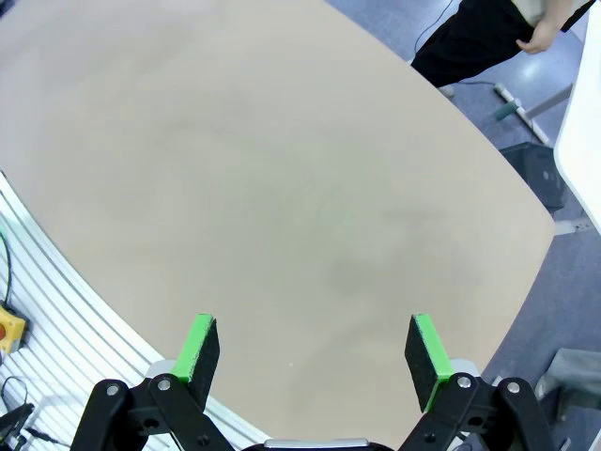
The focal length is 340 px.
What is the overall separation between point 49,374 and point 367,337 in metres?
0.606

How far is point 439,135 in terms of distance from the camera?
514mm

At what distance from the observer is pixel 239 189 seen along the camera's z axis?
454mm

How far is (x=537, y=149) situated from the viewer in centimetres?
111.9

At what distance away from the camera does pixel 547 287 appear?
59.84 inches

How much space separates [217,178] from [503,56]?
934 millimetres

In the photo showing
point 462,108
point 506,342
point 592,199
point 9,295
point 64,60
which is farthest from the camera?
point 462,108

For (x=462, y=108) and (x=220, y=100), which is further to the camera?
(x=462, y=108)

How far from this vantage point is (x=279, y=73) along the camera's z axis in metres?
0.483

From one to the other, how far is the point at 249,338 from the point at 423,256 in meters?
0.276

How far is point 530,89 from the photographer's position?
1703 millimetres

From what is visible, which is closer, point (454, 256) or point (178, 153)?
point (178, 153)

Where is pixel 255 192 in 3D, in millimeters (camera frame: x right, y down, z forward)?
(-62, -56, 457)

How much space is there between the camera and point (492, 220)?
0.512 metres

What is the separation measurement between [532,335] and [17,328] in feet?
6.819

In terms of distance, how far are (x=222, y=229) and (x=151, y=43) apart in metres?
0.336

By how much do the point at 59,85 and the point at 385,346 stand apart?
2.184ft

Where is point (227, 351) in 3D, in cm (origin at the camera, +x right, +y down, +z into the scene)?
(-9.8, 15.7, 42.6)

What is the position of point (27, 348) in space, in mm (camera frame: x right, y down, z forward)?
(-550, 231, 494)

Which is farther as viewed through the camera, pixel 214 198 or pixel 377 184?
pixel 377 184

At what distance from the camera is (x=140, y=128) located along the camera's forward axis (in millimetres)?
441

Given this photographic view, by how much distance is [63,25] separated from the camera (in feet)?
1.432

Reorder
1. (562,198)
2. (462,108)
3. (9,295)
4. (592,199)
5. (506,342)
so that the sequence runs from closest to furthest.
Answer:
(9,295)
(592,199)
(562,198)
(506,342)
(462,108)
